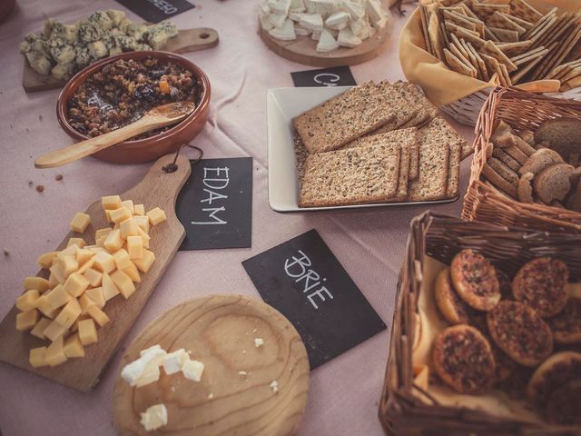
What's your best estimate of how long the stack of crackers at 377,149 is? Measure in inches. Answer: 7.7
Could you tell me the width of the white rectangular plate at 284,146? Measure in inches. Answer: 9.0
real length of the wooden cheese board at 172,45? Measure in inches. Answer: 11.4
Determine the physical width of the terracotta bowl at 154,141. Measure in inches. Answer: 7.0
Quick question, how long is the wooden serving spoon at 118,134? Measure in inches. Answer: 7.6
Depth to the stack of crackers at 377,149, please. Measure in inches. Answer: 26.9
